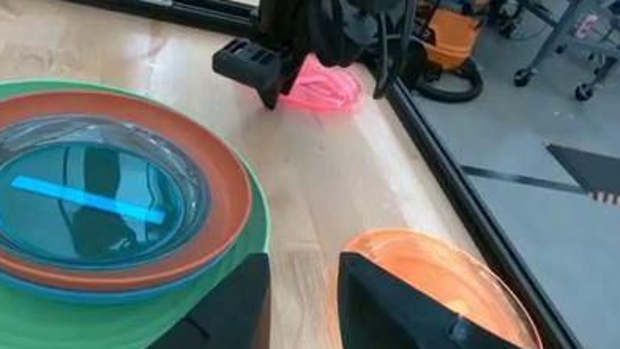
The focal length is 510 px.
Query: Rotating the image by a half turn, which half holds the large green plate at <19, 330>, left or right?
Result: right
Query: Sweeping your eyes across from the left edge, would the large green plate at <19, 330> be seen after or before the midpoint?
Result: before
